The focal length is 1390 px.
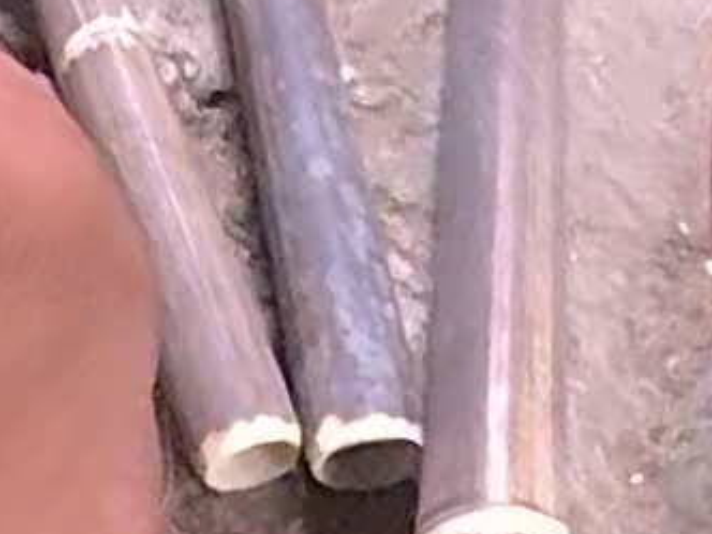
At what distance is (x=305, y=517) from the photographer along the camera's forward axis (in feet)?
2.566

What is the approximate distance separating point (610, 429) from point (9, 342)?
22.44 inches

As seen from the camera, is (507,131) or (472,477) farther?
(507,131)

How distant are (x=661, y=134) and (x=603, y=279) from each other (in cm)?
14.2

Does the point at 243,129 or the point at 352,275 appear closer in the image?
the point at 352,275

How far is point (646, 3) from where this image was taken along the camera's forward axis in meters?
1.057

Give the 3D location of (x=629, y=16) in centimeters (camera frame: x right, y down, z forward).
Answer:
(20.7, -18.9, 107.6)

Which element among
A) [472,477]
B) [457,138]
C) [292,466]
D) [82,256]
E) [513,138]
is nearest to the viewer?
[82,256]

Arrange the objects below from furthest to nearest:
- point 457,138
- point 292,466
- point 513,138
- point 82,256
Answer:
point 457,138 → point 513,138 → point 292,466 → point 82,256

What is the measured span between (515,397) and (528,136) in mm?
194

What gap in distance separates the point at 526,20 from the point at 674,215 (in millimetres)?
161

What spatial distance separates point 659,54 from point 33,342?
825 mm

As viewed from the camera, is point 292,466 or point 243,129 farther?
point 243,129

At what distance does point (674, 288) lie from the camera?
2.949 feet

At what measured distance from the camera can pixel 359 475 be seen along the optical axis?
2.508 ft

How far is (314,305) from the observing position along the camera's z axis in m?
0.786

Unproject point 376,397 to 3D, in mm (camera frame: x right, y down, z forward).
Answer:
(11, 72, 758)

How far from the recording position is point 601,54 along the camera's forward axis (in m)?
1.025

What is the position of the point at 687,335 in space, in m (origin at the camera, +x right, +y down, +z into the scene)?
(0.204, 0.043, 0.866)

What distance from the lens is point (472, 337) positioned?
74.2 cm

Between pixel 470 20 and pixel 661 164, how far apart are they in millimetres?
168

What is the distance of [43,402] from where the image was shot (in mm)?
349

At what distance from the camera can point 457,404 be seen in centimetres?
72.9
